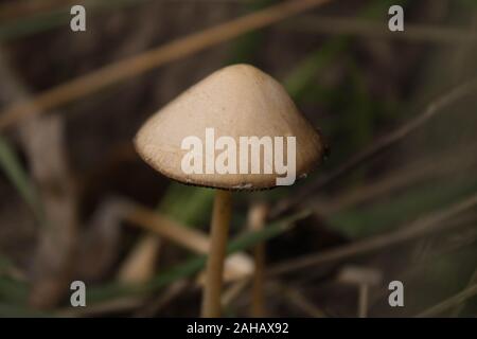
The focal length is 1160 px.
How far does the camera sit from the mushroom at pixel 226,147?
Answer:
Roughly 14.9 cm
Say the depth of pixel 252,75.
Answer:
Roughly 15.4 cm
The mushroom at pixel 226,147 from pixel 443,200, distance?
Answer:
Roughly 7.4 cm
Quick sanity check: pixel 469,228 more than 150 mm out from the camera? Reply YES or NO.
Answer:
YES
